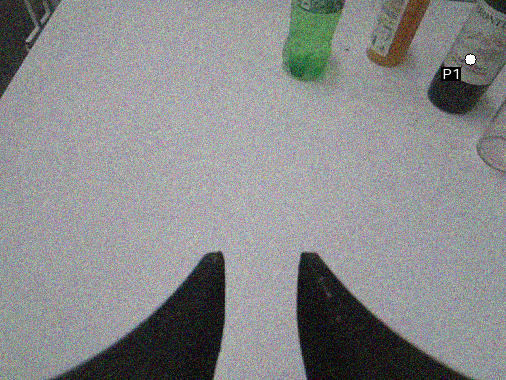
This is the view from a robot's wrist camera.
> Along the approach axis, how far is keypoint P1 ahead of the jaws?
30.8 cm
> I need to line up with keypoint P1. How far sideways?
right: 21.1 cm
